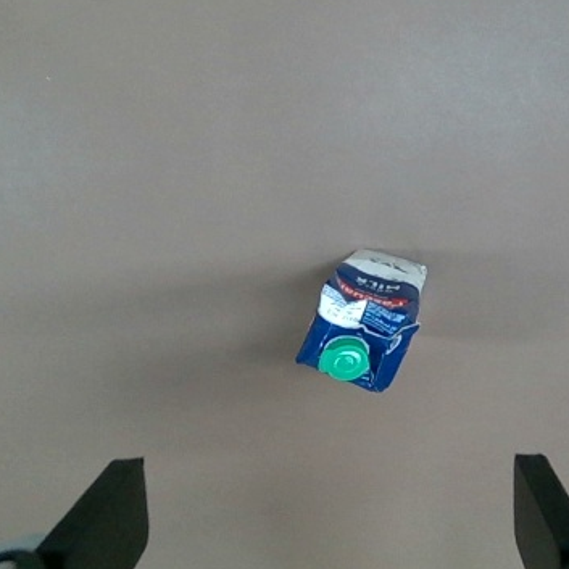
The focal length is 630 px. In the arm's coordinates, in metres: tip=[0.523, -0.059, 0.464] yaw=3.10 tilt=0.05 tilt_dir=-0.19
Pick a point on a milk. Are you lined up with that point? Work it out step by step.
Milk: pixel (365, 319)
Going straight down, the gripper lands at: (377, 254)
Offset right in the image ≈ -0.004 m
Offset up in the image ≈ -0.025 m
Image right, in the arm's axes = (cos(yaw), sin(yaw)) = (cos(3.10), sin(3.10)) = (-0.999, 0.042)
Image up, in the arm's axes = (-sin(yaw), cos(yaw)) = (-0.042, -0.999)
Move = offset right * image right + offset up * image up = -0.004 * (-0.999, 0.042) + (-0.025) * (-0.042, -0.999) = (0.005, 0.025) m
New position = tip + move = (0.523, -0.059) + (0.005, 0.025) = (0.528, -0.034) m
Length of the move = sqrt(0.005^2 + 0.025^2) = 0.025 m
Lined up (within 0.02 m)? 0.025 >= 0.02, so no
